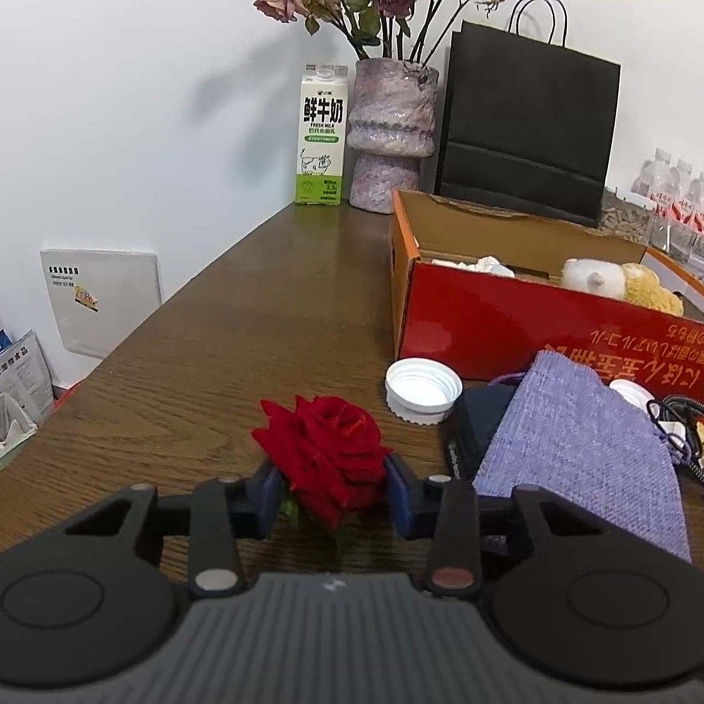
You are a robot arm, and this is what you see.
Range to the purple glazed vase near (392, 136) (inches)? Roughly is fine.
20 inches.
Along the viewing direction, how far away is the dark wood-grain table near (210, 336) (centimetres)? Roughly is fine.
27 centimetres.
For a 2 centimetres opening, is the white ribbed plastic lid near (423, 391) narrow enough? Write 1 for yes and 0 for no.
0
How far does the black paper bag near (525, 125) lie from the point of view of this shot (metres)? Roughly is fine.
0.46 metres.
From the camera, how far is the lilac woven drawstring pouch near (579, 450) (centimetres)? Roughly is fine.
15 centimetres.
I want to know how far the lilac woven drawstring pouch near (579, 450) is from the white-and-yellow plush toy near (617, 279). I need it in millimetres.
268 millimetres.
